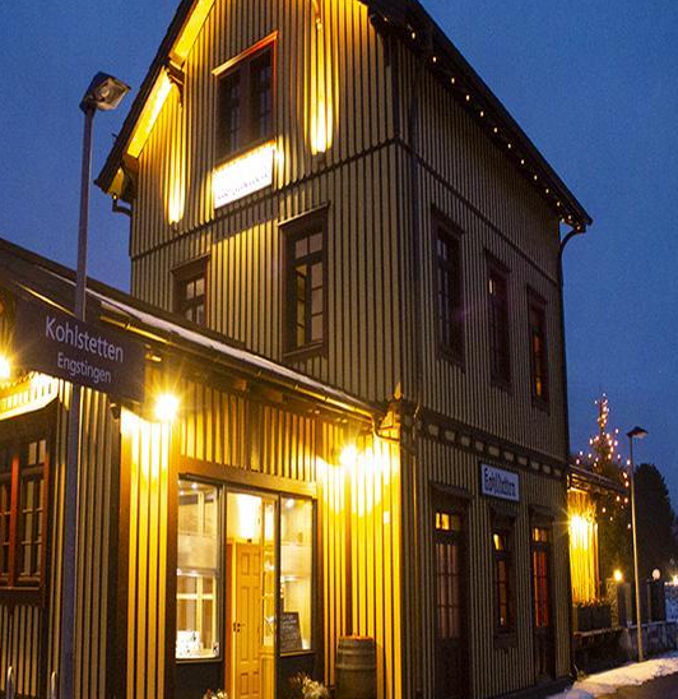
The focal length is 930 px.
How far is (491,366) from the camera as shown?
15.6 meters

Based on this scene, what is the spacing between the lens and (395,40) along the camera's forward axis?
43.8 feet

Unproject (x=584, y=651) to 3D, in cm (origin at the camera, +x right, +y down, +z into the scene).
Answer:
(487, 599, 1892)

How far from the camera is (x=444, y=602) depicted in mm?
13019

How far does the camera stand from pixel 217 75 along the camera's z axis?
1588cm

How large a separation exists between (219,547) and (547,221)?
1149 centimetres

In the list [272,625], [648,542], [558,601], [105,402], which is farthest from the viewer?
[648,542]

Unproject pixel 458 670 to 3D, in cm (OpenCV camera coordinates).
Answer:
(165, 446, 1318)

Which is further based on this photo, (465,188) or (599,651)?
(599,651)

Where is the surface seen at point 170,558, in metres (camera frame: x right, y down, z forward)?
(-1.73, 2.13, 9.54)

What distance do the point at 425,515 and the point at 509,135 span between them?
23.8 feet

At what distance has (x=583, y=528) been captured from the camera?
2207cm

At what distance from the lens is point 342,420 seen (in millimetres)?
12213

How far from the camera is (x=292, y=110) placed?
1450 cm

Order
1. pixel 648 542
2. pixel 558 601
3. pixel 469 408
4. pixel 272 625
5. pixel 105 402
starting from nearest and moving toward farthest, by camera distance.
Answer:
1. pixel 105 402
2. pixel 272 625
3. pixel 469 408
4. pixel 558 601
5. pixel 648 542

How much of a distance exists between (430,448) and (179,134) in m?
7.44

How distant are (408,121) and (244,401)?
199 inches

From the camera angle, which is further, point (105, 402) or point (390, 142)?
point (390, 142)

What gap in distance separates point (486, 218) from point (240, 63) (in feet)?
16.1

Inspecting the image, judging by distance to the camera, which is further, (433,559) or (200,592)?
(433,559)

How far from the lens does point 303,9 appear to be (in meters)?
14.6

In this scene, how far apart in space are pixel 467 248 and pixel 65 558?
32.4ft

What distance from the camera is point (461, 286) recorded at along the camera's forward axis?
1460cm
